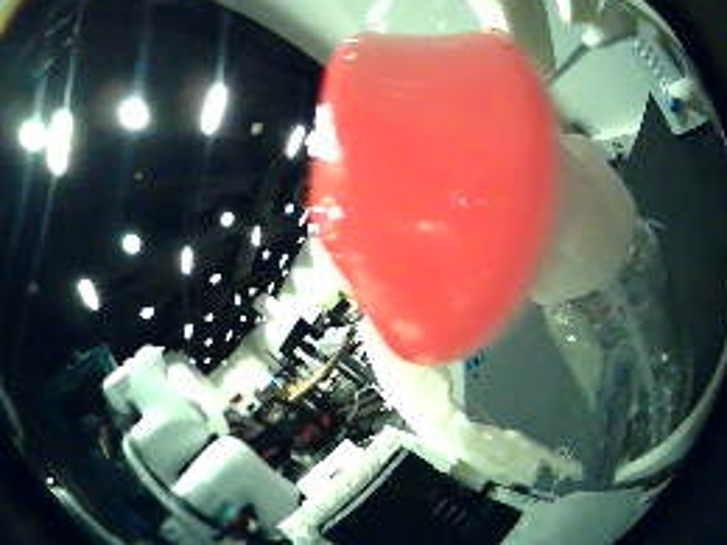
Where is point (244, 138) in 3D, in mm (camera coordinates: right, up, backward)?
(-2067, 2308, -2912)

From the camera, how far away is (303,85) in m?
2.98

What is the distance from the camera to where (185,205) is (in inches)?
109.68

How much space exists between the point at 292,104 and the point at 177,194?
8.715 ft

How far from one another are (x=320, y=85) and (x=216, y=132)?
2318mm

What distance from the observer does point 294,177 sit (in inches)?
190.08

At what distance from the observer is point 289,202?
517.1cm

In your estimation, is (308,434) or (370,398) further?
(370,398)

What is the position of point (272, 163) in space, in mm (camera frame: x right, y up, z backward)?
(-1884, 2243, -3813)

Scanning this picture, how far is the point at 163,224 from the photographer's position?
2.61m

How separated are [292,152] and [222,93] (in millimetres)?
2117

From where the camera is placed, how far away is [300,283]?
7228mm

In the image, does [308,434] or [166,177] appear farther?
[166,177]

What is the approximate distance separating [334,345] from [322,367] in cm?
23.4

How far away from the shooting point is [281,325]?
7413 millimetres

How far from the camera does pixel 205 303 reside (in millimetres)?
4939

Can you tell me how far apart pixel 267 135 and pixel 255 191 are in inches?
49.59

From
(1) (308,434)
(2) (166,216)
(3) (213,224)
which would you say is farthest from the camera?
(3) (213,224)

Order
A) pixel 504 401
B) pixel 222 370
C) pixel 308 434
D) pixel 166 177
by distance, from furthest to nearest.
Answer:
pixel 222 370
pixel 166 177
pixel 308 434
pixel 504 401

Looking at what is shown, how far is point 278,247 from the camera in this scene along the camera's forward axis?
6269mm

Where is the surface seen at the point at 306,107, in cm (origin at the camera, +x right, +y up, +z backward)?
(-115.0, 333.9, -344.5)

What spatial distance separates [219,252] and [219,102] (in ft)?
11.61
